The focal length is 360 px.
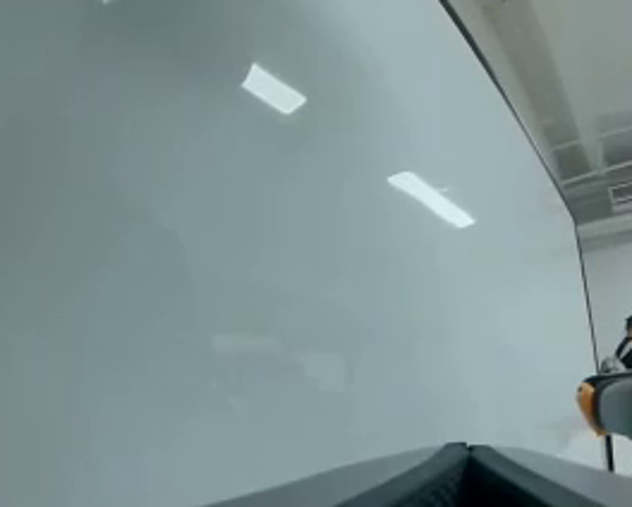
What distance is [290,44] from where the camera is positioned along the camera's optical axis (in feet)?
0.655

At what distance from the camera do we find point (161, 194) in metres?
0.140

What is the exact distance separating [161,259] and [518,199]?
0.470 m

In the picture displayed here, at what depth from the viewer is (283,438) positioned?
0.479ft

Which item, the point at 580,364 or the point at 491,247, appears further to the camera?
the point at 580,364

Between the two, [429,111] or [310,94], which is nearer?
[310,94]

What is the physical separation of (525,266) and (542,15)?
2.485 m

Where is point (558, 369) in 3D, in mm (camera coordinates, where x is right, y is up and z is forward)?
(358, -184, 447)

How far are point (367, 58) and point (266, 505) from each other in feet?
0.879

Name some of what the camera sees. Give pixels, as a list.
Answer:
- whiteboard (63, 206)

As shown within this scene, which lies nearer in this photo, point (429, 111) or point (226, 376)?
point (226, 376)

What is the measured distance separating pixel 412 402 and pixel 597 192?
4.657 meters

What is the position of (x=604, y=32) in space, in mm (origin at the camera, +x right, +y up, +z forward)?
(1929, 1726, 1832)

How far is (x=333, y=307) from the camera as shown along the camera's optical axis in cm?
18.2

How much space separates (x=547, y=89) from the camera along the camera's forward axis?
99.97 inches

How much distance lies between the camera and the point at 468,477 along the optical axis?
89 mm

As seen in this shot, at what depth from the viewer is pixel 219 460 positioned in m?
0.128

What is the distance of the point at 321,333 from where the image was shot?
0.174m
